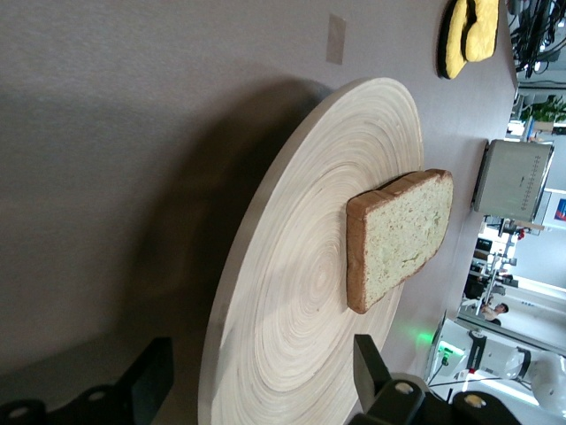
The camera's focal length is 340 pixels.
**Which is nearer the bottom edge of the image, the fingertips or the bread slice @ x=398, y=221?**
The fingertips.

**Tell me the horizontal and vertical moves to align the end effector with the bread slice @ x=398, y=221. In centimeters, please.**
Right 11.1 cm and up 4.5 cm.

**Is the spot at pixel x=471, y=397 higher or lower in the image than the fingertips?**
Lower.

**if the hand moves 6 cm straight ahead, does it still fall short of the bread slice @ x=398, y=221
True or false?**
True.

